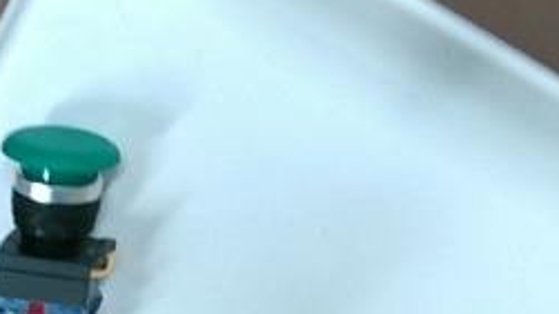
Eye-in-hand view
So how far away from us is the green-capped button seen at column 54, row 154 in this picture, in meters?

0.261 meters.

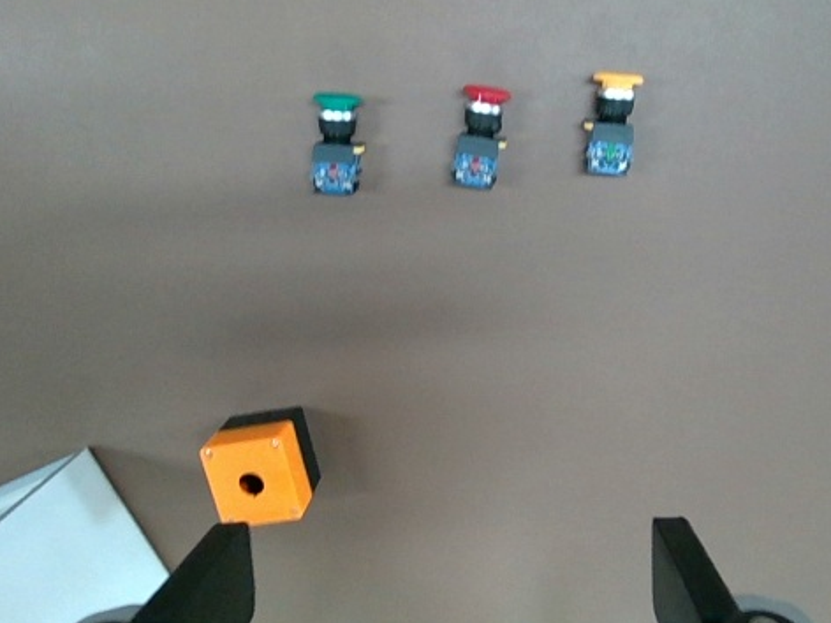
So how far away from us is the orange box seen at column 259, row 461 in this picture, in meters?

0.569 meters.

